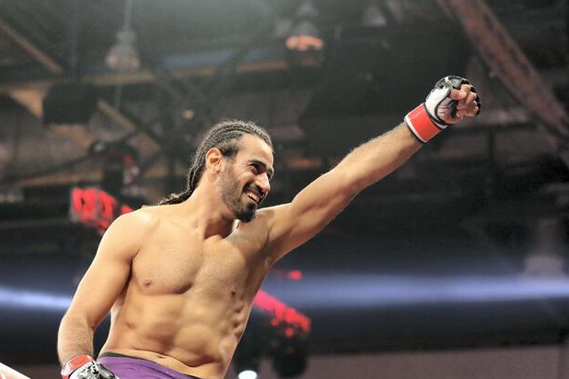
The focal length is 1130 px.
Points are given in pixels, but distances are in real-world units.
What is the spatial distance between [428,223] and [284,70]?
1749 mm

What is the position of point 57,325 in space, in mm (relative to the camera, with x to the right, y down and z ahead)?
(-2674, 1595, 13261)

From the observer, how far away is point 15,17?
8187 millimetres

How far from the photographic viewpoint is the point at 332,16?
861 cm

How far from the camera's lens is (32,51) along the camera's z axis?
841cm

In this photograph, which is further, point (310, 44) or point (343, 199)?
point (310, 44)

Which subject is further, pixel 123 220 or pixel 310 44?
pixel 310 44

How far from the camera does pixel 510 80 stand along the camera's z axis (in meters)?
7.92

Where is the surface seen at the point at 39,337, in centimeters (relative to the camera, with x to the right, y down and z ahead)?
(-296, 179, 1359)

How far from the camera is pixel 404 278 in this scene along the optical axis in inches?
477

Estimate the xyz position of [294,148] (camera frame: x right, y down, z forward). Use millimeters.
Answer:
(86, -360, 9993)

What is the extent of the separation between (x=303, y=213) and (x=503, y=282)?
843 cm

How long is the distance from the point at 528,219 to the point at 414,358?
3.21 metres

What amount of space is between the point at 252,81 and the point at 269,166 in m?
6.66

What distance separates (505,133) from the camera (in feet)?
31.6

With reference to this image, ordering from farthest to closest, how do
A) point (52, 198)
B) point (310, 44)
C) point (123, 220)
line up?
point (52, 198) > point (310, 44) > point (123, 220)

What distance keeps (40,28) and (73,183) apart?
7.45 ft

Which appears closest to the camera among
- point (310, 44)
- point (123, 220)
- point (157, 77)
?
point (123, 220)

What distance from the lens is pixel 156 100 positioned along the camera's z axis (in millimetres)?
9750

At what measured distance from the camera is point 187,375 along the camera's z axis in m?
3.19

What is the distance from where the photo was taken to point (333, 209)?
3465 mm

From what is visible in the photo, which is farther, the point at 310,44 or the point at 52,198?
the point at 52,198

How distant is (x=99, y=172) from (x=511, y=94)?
4480mm
